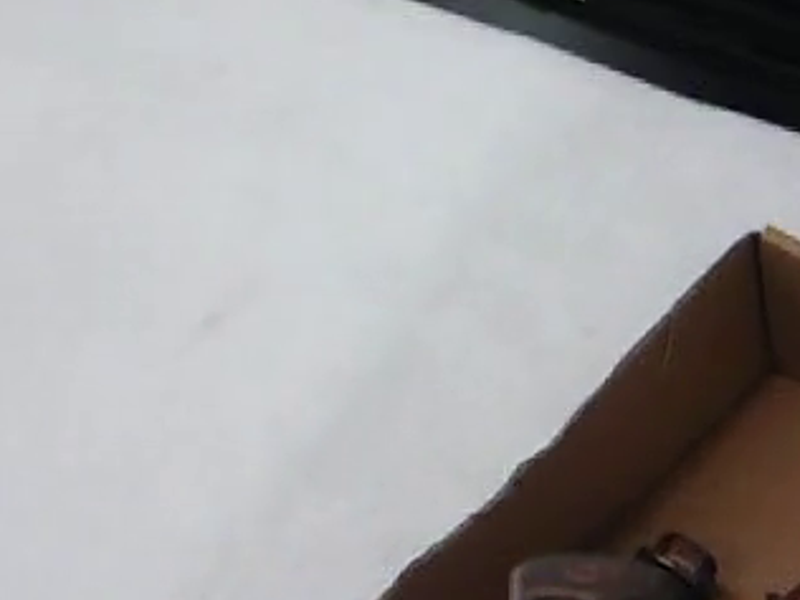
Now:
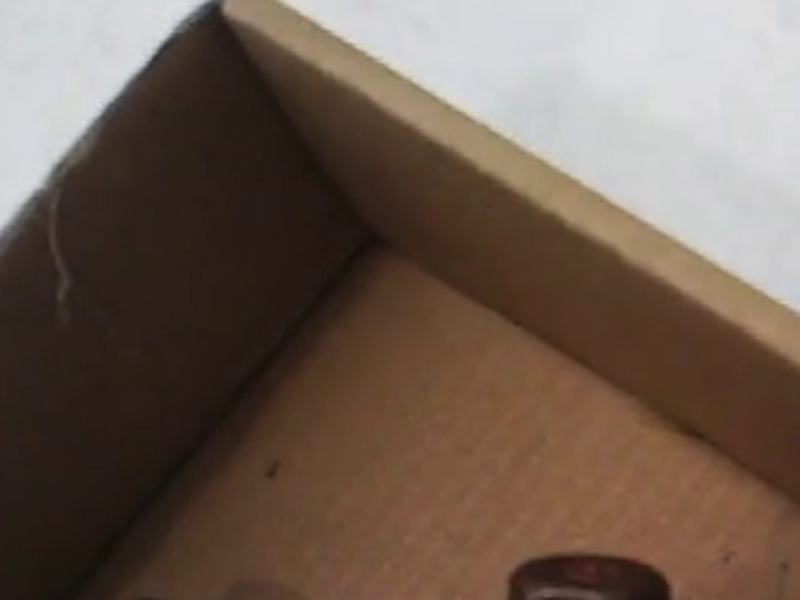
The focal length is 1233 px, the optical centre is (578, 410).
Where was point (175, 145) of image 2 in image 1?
[726, 297]
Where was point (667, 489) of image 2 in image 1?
out of view
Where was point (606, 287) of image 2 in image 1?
out of view
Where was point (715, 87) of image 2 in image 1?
out of view
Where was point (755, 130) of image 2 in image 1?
out of view
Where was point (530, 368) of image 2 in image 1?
out of view
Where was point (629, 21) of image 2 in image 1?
out of view
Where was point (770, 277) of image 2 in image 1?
out of view
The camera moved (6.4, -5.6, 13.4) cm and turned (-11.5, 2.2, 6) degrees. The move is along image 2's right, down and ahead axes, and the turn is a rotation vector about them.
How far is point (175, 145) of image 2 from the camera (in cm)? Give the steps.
Match in image 1: (726, 297)
Lens distortion: small
Corrected for the turn = (726, 297) rotated by (11.5, -2.2, -6) degrees = (657, 27)
Shift in x = 657 − 175 = 482 px
Pixels from centre = 657 − 578 = 79 px
Depth = (focal length × move right − pixels from centre × move ahead) / shift = (1233 × 6.4 − 79 × 13.4) / 482 = (7891.2 − 1058.6) / 482 = 6832.6 / 482 = 14.2 cm
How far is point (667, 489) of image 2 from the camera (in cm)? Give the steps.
Match in image 1: out of view, so can't triangulate
Depth ≈ 16.3 cm
